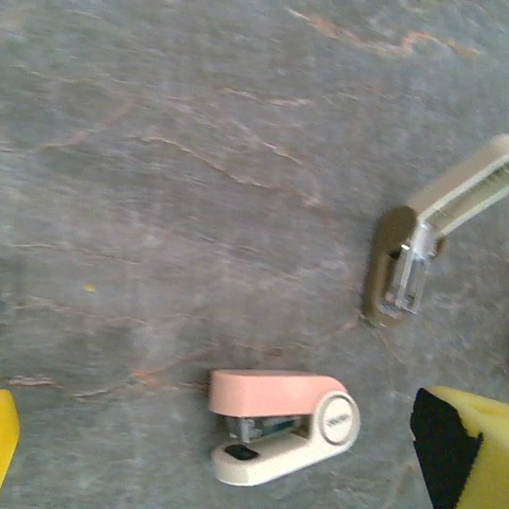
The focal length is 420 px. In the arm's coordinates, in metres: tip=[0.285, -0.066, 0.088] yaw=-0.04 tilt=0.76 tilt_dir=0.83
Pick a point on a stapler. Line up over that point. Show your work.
Stapler: pixel (291, 419)
Where the gripper would land: (108, 364)
Offset right in the picture ≈ 0.072 m
Offset up in the picture ≈ -0.026 m
Picture right, in the arm's axes = (cos(yaw), sin(yaw)) = (cos(-0.04), sin(-0.04)) = (0.999, -0.040)
Picture up, in the arm's axes = (-sin(yaw), cos(yaw)) = (0.040, 0.999)
Move = offset right × picture right + offset up × picture up = 0.072 × (0.999, -0.040) + (-0.026) × (0.040, 0.999) = (0.071, -0.029) m
Goal = tip + move = (0.285, -0.066) + (0.071, -0.029) = (0.356, -0.095) m
Distance to move = √(0.071² + (-0.029)²) = 0.077 m
Lined up already (within 0.02 m)? 0.077 ≥ 0.02, so no
